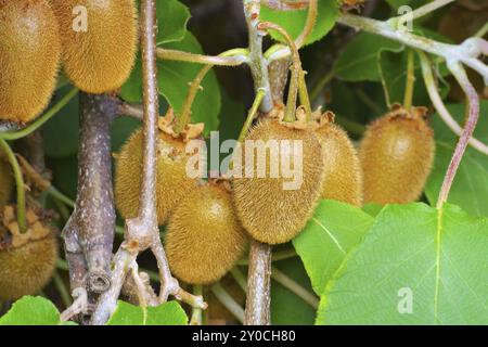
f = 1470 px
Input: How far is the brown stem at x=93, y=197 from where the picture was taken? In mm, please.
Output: 827 millimeters from the camera.
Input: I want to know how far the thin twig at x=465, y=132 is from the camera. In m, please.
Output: It's about 0.823 meters away.
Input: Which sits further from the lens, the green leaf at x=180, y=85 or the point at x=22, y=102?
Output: The green leaf at x=180, y=85 is the farther one.
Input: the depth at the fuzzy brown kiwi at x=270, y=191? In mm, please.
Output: The depth is 767 millimeters.
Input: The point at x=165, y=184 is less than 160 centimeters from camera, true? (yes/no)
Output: Yes
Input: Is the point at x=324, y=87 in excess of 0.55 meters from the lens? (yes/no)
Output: Yes
